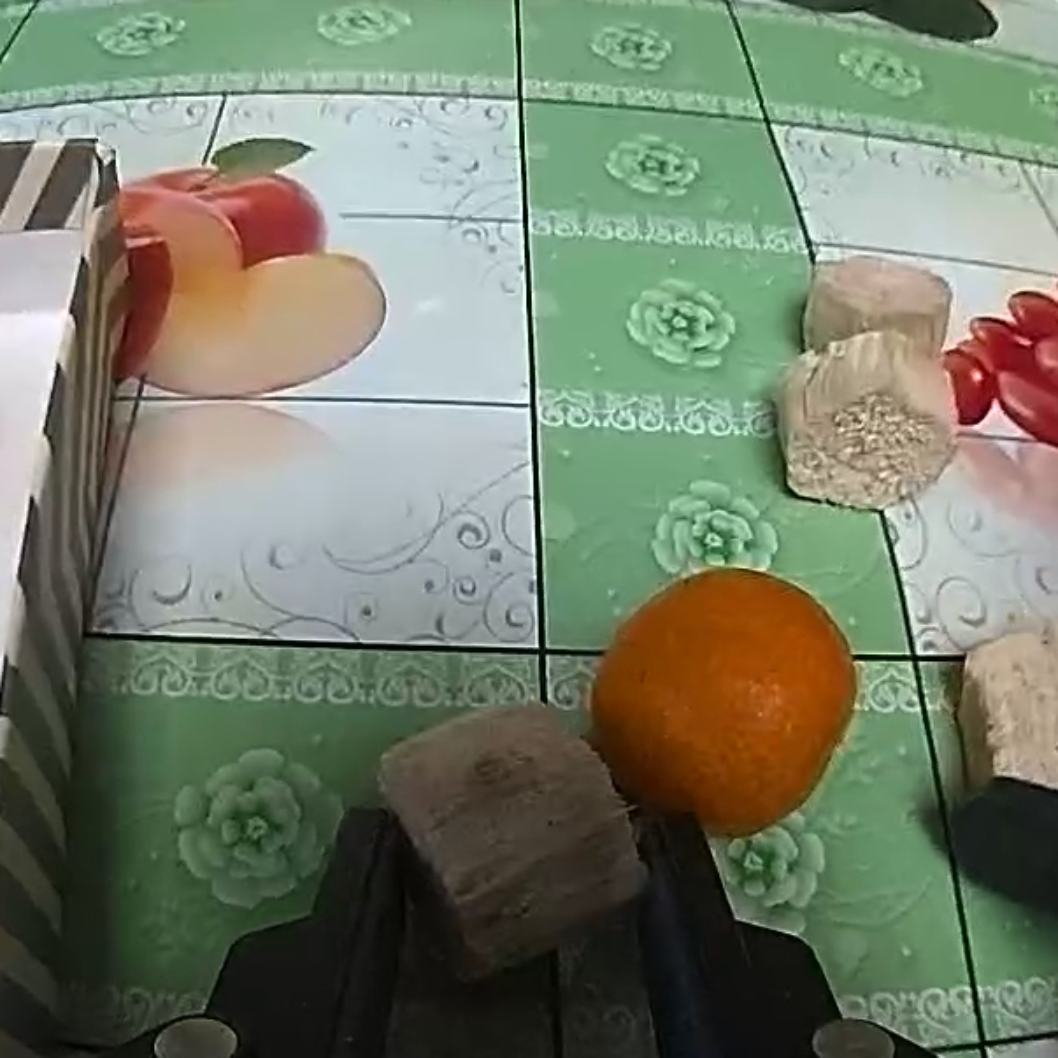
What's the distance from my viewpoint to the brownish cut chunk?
About 10.9 centimetres
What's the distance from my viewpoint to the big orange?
About 12.3 centimetres
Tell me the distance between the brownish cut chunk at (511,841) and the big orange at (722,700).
About 3.1 centimetres
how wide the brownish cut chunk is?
About 2.2 centimetres
